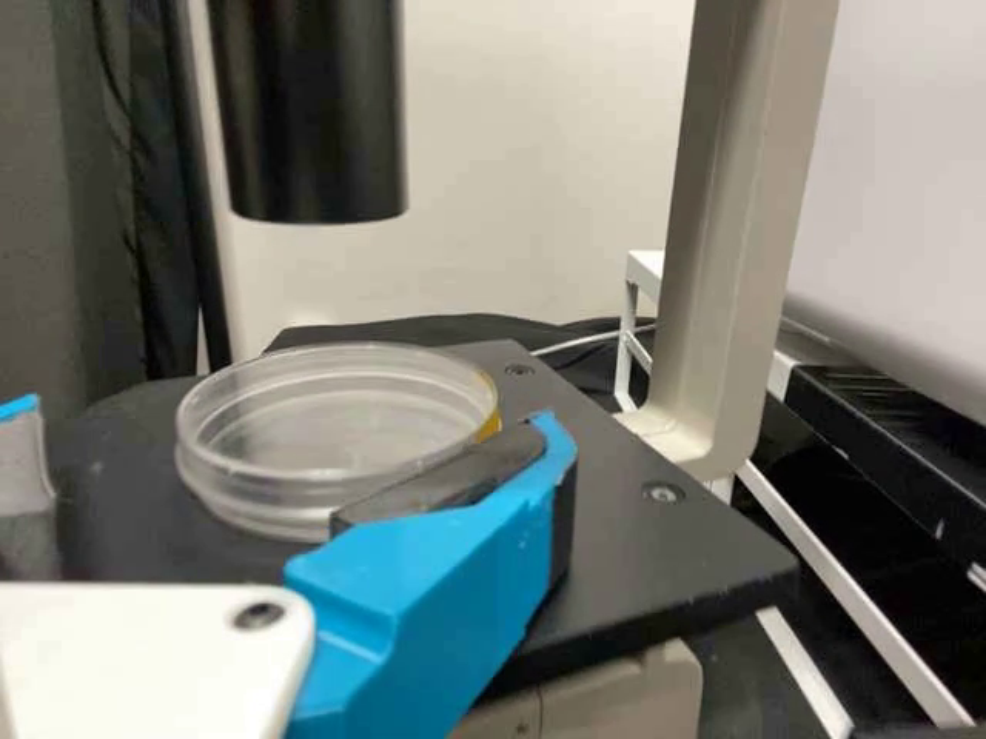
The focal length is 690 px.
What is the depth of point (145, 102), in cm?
73.8
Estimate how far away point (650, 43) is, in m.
0.799
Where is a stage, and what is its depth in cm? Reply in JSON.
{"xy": [664, 570], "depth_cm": 15.3}
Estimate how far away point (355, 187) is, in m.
0.152
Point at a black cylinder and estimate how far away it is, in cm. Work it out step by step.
Position in the image: (308, 110)
Edges: (221, 114), (401, 108)
Apparent size = √((401 − 221)² + (114 − 108)²) = 180 px
Real size ≈ 3.8 cm
Distance from the camera = focal length × real size ÷ apparent size = 690 × 3.8 ÷ 180 = 14.6 cm
